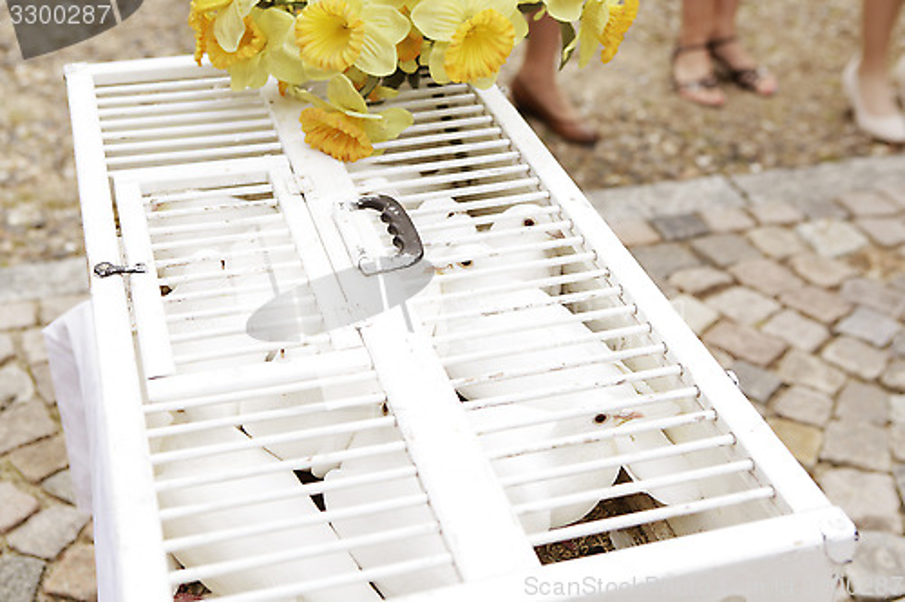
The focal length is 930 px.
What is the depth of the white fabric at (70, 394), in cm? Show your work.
Edges: (66, 312), (90, 514)
Real size ≈ 36.2 cm
Size in the image = √((90 - 66)² + (514 - 312)²) = 203 px
Distance from the camera = focal length × real size / size in the image = 930 × 36.2 / 203 = 165.8 cm
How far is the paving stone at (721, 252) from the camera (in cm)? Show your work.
Edges: (690, 244), (760, 255)
Real size ≈ 20.4 cm
Size in the image = √((760 - 690)² + (255 - 244)²) = 71 px
Distance from the camera = focal length × real size / size in the image = 930 × 20.4 / 71 = 267.2 cm
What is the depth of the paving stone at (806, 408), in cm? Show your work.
Edges: (774, 400), (829, 416)
Real size ≈ 13.4 cm
Size in the image = √((829 - 774)² + (416 - 400)²) = 57 px
Distance from the camera = focal length × real size / size in the image = 930 × 13.4 / 57 = 218.6 cm
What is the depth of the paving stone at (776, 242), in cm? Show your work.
Edges: (746, 233), (806, 248)
Real size ≈ 17.9 cm
Size in the image = √((806 - 746)² + (248 - 233)²) = 62 px
Distance from the camera = focal length × real size / size in the image = 930 × 17.9 / 62 = 268.5 cm
